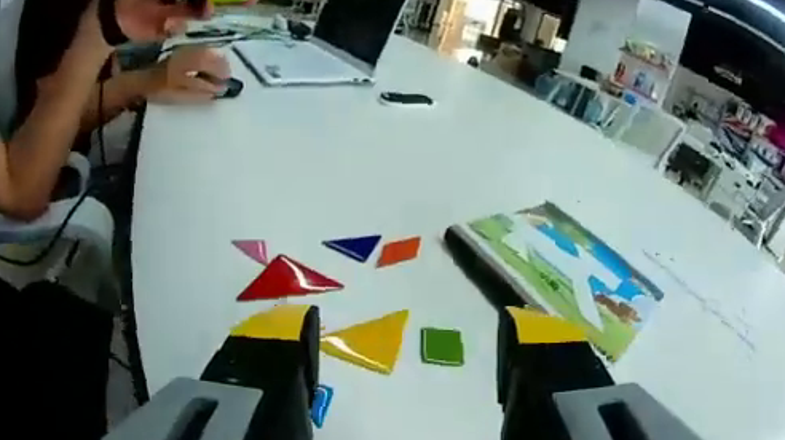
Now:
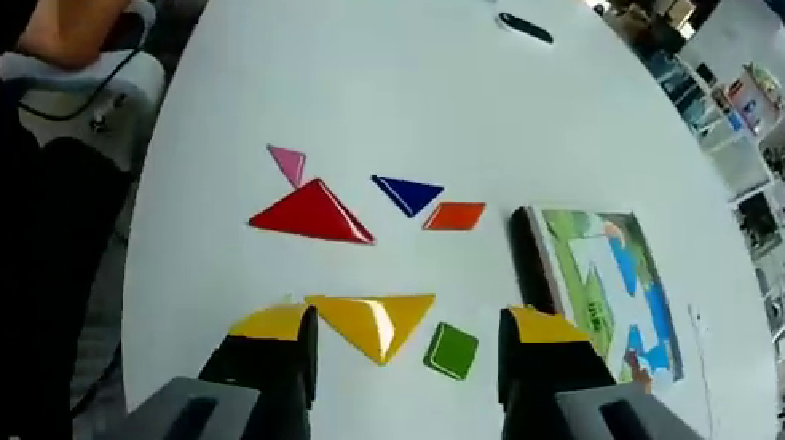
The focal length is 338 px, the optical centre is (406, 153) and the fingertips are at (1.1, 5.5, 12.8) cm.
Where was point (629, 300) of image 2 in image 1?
[576, 261]
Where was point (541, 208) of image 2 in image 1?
[466, 223]
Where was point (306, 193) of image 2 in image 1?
[275, 267]
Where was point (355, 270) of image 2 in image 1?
[335, 310]
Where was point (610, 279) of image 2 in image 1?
[550, 252]
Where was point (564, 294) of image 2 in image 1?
[513, 272]
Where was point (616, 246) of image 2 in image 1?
[545, 229]
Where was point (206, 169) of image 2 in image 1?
[187, 269]
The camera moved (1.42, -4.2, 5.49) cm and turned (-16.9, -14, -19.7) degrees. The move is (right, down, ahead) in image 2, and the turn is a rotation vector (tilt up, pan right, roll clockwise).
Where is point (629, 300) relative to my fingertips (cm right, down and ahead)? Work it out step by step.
Match in image 1: (576, 261)
Lens distortion: too large to triangulate
Depth ≈ 23.6 cm
Right of the camera ≈ 20.2 cm
Down from the camera ≈ 13.4 cm
From the fingertips = (right, down, depth) - fingertips = (20.2, 13.4, 23.6) - (1.1, 5.5, 12.8) = (19.1, 7.9, 10.8) cm
Between the fingers? no
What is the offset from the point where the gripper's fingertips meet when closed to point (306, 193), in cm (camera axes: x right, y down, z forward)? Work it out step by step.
Match in image 1: (275, 267)
Lens distortion: too large to triangulate
Depth ≈ 21.9 cm
Right of the camera ≈ -6.7 cm
Down from the camera ≈ 2.7 cm
From the fingertips = (right, down, depth) - fingertips = (-6.7, 2.7, 21.9) - (1.1, 5.5, 12.8) = (-7.8, -2.8, 9.1) cm
Between the fingers? no
